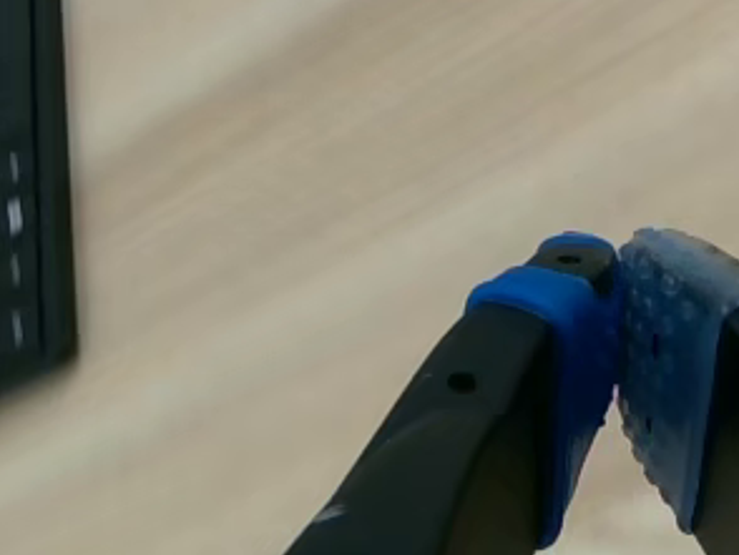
what depth is the surface at (350, 282) at
Report lengths in inches. Answer in JSON.
Answer: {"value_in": 10.1}
what depth is the surface at (378, 94) at
Report lengths in inches. Answer in JSON.
Answer: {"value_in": 10.7}
what depth is the surface at (365, 28) at
Report lengths in inches. Answer in JSON.
Answer: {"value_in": 11.1}
what depth is the surface at (584, 320) at
Report lengths in inches. Answer in JSON.
Answer: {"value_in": 4.2}
what depth is the surface at (74, 362) at
Report lengths in inches. Answer in JSON.
Answer: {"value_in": 12.1}
what depth is the surface at (448, 114) at
Report lengths in inches. Answer in JSON.
Answer: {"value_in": 10.0}
